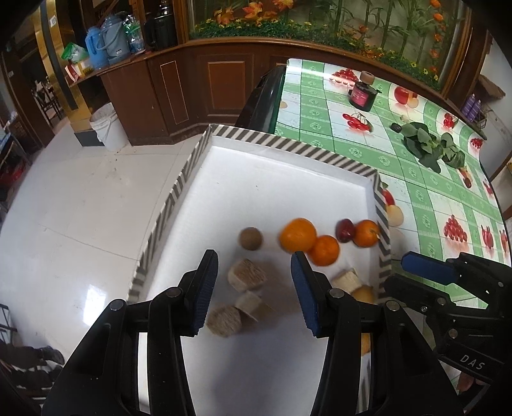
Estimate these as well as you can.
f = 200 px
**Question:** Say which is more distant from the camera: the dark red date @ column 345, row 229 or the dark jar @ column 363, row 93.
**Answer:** Probably the dark jar.

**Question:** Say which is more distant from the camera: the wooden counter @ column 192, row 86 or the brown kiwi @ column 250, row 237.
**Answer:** Probably the wooden counter.

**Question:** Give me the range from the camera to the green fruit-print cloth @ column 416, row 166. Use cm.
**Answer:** Somewhere near 28 cm.

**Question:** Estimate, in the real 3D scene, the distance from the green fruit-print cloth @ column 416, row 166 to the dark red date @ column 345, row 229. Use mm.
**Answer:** Roughly 260 mm.

